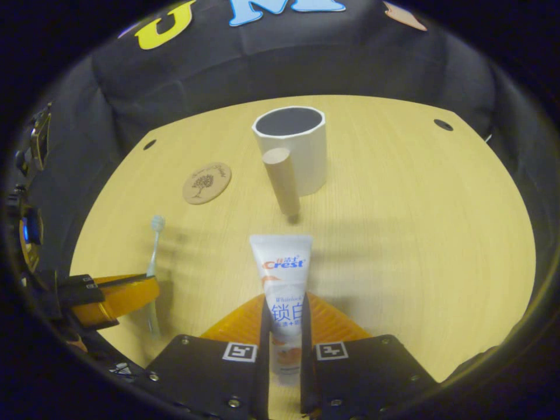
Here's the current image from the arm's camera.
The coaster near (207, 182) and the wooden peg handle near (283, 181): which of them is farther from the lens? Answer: The coaster
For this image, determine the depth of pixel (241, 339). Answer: ~7.3 centimeters
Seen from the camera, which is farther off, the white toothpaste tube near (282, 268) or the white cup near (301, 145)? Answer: The white cup
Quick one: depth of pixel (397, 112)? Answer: ~34.2 centimeters
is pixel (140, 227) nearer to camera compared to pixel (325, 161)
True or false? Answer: False
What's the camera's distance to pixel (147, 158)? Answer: ~43.6 centimeters
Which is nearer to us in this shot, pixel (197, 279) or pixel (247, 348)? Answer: Pixel (247, 348)
